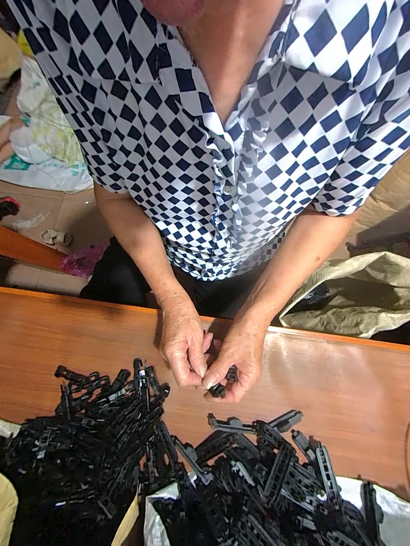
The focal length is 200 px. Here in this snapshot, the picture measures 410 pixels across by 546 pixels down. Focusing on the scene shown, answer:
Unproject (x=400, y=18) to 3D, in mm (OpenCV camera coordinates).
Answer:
(120, -156, 124)

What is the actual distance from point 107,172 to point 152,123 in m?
0.12

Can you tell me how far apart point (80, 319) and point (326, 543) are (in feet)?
1.54

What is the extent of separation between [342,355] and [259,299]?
0.652 ft

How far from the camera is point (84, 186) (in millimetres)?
1089

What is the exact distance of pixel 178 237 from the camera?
0.35m

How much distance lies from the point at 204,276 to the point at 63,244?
0.90 metres

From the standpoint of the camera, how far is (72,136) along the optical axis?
1.04 meters

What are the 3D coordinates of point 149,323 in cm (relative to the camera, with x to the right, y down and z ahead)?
(-9.9, 8.9, 35.9)

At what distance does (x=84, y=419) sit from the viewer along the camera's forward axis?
12.04 inches

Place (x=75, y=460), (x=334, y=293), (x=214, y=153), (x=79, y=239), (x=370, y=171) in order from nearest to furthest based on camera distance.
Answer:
(x=214, y=153) < (x=370, y=171) < (x=75, y=460) < (x=334, y=293) < (x=79, y=239)

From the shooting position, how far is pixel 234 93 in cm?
16.3

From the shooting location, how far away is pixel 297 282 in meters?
0.29

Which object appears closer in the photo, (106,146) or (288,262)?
(106,146)

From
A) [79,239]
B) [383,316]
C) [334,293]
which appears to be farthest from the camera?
[79,239]

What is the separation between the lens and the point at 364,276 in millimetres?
641

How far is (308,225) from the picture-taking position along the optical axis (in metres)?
0.31

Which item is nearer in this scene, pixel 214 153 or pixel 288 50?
pixel 288 50

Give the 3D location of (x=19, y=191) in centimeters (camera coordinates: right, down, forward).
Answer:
(-99.2, -43.6, 108.2)

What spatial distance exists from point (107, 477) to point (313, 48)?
48.3cm

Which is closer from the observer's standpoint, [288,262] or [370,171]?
[370,171]

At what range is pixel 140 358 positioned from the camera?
0.34 metres

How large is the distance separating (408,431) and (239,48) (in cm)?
54.3
